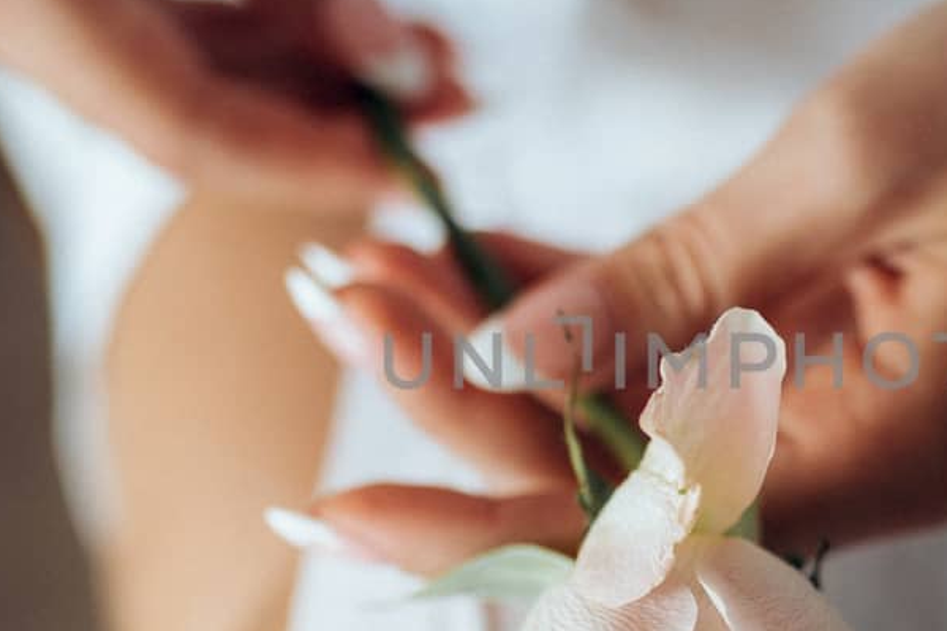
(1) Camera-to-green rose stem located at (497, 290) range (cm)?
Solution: 38.3
